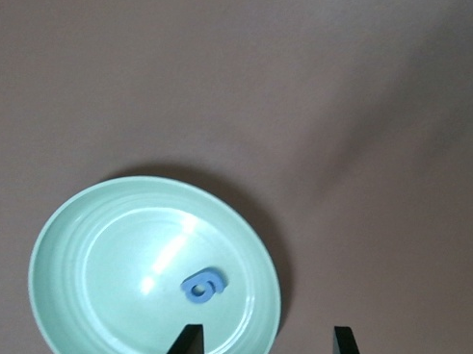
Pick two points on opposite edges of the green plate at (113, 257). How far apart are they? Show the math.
Actual span ≈ 19.6 cm
Edge pixels: (30, 267), (279, 307)
Span in pixels = √((279 - 30)² + (307 - 267)²) = 252 px
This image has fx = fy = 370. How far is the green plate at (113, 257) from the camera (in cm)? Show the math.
Distance = focal length × actual span / span in pixels = 370 × 19.6 / 252 = 28.8 cm
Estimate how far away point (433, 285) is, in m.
0.311
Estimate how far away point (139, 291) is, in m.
0.316
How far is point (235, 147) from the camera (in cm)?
28.9
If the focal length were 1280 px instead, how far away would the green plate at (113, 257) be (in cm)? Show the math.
Distance = focal length × actual span / span in pixels = 1280 × 19.6 / 252 = 99.6 cm
